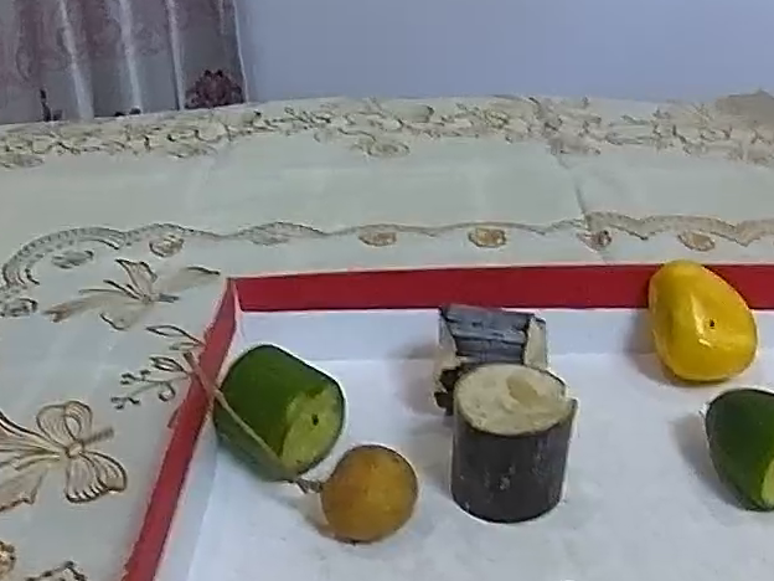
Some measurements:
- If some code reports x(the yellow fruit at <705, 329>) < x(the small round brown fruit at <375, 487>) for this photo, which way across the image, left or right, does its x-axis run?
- left
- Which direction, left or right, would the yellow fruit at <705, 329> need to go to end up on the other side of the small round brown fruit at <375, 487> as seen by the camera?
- left
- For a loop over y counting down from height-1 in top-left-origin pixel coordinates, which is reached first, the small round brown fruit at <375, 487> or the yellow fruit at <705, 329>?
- the small round brown fruit
